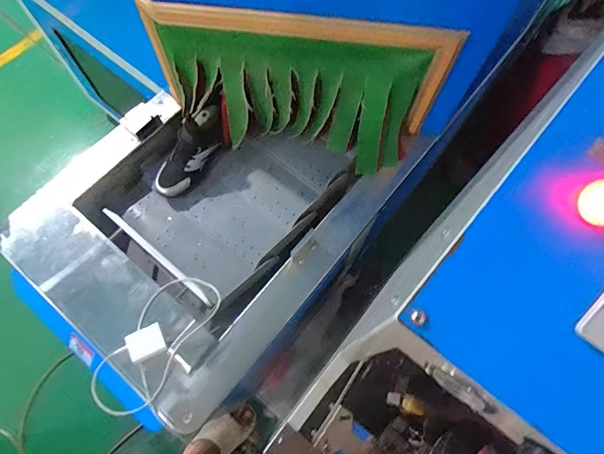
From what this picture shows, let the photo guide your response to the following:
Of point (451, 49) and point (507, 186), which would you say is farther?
point (451, 49)

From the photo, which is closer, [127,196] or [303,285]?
[303,285]

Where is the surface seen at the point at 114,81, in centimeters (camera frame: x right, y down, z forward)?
(-65.7, -50.7, 134.7)

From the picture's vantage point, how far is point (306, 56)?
27.88 inches

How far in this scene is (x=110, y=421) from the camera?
1249 millimetres

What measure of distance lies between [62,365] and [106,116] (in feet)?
3.063

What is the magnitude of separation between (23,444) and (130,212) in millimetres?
927

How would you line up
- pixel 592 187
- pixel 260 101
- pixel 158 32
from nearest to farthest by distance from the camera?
pixel 592 187
pixel 158 32
pixel 260 101

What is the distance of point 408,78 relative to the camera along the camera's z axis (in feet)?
2.369

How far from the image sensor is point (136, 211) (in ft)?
2.786

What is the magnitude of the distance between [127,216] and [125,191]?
0.054m

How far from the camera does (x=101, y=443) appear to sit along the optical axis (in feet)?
4.036

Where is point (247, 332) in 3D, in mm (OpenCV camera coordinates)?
(-104, 201, 734)

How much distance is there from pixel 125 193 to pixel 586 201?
0.824 meters

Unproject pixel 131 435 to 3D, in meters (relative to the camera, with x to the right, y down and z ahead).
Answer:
(-0.547, 0.669, 1.238)

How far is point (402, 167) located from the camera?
0.869 meters

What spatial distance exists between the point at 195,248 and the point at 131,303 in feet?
0.549

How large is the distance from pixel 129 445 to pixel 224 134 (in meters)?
1.049

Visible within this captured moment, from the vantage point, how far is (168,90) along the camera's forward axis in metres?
0.836

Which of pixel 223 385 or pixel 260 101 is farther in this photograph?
pixel 260 101

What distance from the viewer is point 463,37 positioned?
0.646m

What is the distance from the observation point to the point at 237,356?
0.714 meters

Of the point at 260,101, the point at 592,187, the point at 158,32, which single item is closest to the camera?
the point at 592,187
